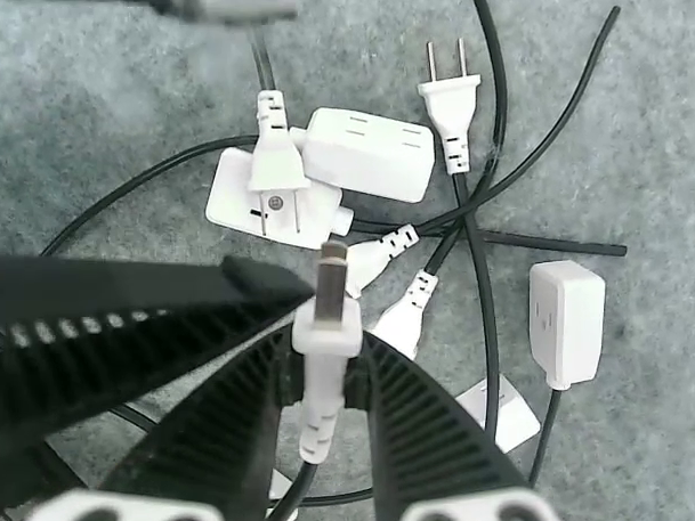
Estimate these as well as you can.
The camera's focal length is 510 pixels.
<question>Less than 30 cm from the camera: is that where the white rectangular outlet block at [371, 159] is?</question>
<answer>yes</answer>
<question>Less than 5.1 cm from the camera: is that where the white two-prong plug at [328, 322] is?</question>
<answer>no</answer>
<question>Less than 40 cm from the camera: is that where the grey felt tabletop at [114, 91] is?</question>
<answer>yes</answer>
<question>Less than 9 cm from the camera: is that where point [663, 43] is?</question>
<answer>no</answer>
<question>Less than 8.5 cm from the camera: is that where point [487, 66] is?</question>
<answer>no</answer>
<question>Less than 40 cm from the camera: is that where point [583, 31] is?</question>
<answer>yes</answer>
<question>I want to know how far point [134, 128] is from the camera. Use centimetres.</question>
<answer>about 21.3 cm</answer>
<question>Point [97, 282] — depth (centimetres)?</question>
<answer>about 8.3 cm</answer>
